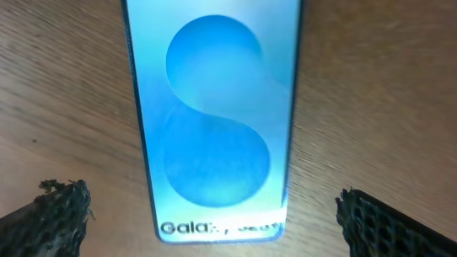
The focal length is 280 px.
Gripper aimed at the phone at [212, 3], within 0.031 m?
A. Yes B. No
B
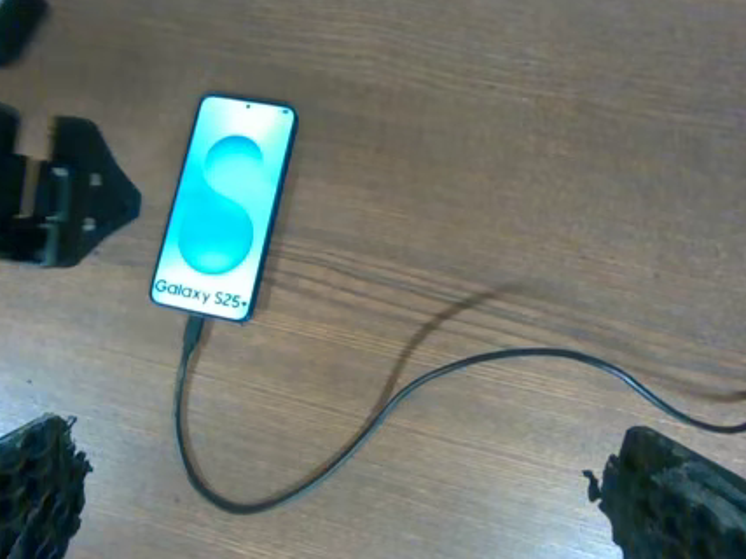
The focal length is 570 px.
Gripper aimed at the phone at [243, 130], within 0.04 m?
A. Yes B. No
B
